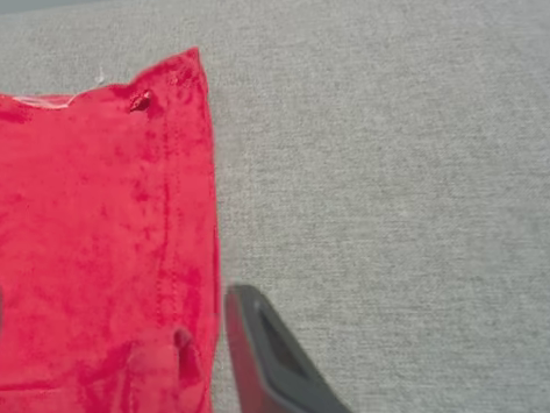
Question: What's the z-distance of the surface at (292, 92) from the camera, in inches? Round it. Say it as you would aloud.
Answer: eleven inches

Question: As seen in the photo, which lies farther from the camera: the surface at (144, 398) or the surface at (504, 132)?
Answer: the surface at (504, 132)

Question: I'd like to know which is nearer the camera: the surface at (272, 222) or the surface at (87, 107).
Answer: the surface at (272, 222)

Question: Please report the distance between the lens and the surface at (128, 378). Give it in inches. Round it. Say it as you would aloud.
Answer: six inches

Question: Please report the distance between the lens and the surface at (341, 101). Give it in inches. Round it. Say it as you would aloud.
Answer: ten inches

